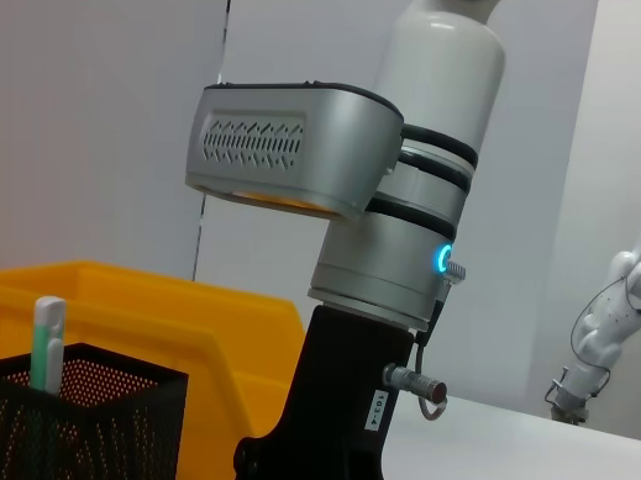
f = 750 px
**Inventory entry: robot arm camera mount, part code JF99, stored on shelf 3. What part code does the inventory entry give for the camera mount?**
The part code given is JF99.

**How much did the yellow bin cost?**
Can't tell from the photo.

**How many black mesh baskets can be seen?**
There is one black mesh basket.

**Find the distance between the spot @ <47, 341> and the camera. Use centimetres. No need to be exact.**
Approx. 36 centimeters

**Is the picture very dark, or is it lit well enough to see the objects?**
Lit well enough to see.

